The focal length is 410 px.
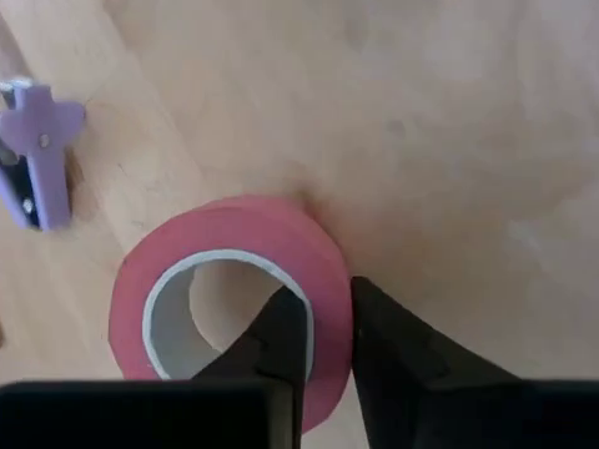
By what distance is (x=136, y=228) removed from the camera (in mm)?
143

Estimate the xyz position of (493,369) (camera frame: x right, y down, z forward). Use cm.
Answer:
(2.9, 2.2, 6.1)

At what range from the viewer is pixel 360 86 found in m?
0.104

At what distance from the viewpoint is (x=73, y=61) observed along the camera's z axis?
0.142m

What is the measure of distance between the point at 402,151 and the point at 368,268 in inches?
1.27

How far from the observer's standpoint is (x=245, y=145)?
0.120 meters

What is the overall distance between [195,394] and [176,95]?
0.112m

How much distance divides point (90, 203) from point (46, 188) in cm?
1.6

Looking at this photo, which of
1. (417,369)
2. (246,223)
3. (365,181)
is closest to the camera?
(417,369)

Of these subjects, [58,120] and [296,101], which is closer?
[296,101]

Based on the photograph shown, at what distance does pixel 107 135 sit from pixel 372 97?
0.094m

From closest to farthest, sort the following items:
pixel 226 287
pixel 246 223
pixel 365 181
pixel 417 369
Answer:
pixel 417 369 < pixel 246 223 < pixel 365 181 < pixel 226 287

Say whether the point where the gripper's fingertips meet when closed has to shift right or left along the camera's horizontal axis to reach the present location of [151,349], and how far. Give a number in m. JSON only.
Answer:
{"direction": "left", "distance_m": 0.042}

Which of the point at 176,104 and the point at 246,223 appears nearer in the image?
the point at 246,223

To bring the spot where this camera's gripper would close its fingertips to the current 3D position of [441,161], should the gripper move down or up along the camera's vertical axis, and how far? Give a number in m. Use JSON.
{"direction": "up", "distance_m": 0.035}

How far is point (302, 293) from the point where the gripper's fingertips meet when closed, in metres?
0.022

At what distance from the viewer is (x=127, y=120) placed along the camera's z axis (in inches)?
5.37

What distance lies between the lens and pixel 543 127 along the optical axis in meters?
0.091

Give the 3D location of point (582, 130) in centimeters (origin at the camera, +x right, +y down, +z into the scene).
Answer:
(6.0, -2.0, 8.8)

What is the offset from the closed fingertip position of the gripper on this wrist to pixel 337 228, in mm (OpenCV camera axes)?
(4, -18, 4)

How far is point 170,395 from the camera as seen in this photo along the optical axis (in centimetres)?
3.4

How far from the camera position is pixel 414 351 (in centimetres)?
6.7

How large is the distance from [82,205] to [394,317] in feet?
0.416

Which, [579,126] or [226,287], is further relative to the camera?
[226,287]

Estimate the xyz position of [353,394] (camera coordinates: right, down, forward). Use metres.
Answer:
(0.016, 0.050, 0.120)

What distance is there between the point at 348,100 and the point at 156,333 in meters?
0.077

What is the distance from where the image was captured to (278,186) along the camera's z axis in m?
0.118
